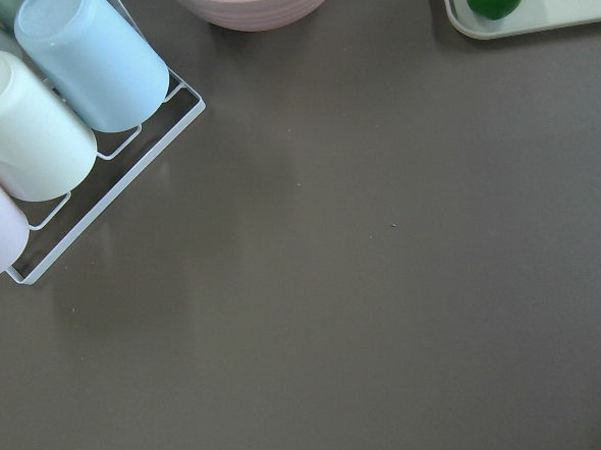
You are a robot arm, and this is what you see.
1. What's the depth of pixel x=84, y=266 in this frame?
Approximately 41.7 centimeters.
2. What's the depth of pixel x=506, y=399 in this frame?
Approximately 37.1 centimeters.
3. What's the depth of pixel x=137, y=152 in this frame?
Approximately 43.3 centimeters.
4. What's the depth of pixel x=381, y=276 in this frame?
Approximately 39.8 centimeters.
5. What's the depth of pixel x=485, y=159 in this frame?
Approximately 41.3 centimeters.
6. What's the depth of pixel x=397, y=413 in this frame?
Approximately 37.5 centimeters.
